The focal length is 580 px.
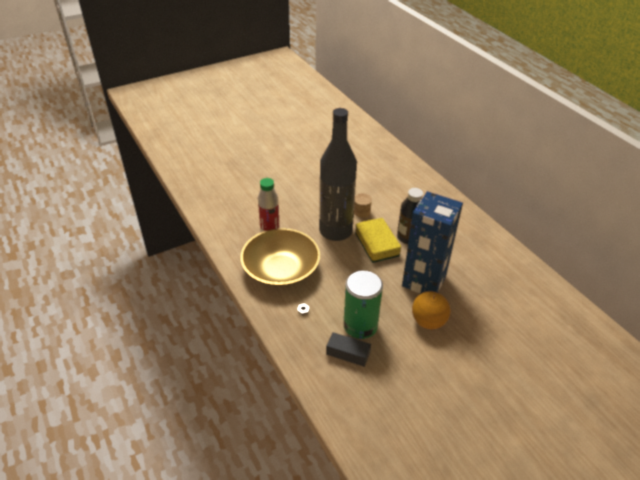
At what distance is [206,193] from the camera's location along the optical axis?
1.401 metres

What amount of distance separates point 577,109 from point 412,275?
1.592 feet

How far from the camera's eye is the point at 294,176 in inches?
57.24

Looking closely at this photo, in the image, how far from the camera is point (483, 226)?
132.4cm

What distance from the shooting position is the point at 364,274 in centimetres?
104.3

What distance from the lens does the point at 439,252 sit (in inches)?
42.51

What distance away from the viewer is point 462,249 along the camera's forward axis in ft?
4.161

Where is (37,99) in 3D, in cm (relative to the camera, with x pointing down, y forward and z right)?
(-74.6, 309.6, -150.0)

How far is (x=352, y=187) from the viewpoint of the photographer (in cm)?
119.9

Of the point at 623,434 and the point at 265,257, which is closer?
the point at 623,434

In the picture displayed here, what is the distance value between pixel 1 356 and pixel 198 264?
71.7 centimetres

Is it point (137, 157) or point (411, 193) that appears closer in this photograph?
point (411, 193)

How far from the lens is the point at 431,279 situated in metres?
1.133

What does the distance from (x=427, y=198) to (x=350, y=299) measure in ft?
0.786

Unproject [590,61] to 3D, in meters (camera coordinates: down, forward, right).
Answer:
(-0.991, 3.237, 1.502)

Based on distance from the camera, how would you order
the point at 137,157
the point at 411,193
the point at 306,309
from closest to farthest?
the point at 306,309 < the point at 411,193 < the point at 137,157

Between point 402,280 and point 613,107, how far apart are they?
2.499m

